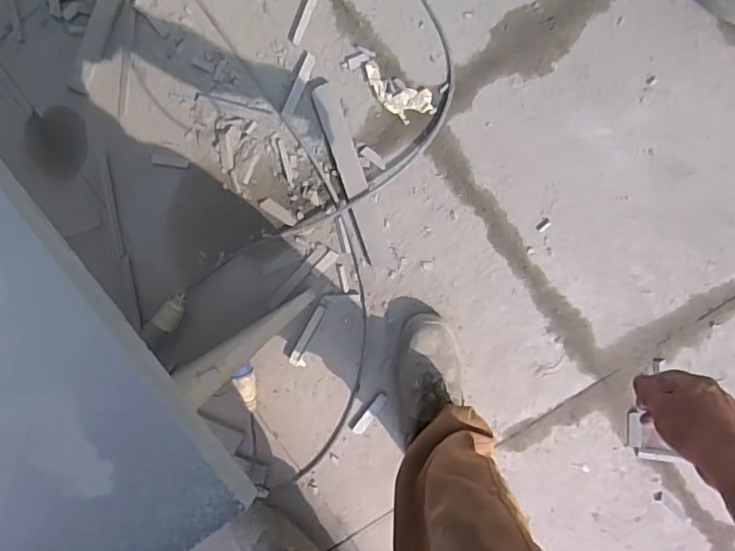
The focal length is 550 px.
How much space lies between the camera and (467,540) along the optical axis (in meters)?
0.582

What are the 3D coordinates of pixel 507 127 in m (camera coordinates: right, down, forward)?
(0.254, -0.268, 1.000)

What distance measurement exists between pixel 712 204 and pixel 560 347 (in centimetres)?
37.0

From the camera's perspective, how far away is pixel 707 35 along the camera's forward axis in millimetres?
948

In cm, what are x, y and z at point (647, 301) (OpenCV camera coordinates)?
(51.5, 4.7, 101.3)

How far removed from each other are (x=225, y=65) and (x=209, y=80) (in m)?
0.041

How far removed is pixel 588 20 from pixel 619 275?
1.495ft

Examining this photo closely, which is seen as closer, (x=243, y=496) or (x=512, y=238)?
(x=243, y=496)

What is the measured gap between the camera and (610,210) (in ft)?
3.287

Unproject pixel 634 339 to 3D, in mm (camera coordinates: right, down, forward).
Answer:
(495, 118, 1024)

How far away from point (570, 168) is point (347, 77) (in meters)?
0.437

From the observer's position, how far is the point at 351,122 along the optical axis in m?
1.015

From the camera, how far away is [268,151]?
40.58 inches

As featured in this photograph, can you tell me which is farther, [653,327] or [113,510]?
[653,327]

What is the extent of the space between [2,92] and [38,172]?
158 mm

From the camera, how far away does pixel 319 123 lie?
101.3 cm

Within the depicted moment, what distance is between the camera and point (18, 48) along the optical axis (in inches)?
40.02

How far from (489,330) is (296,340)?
0.370 m

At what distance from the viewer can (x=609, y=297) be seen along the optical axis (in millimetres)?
1022

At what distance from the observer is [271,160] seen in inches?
40.70

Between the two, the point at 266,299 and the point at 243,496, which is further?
the point at 266,299
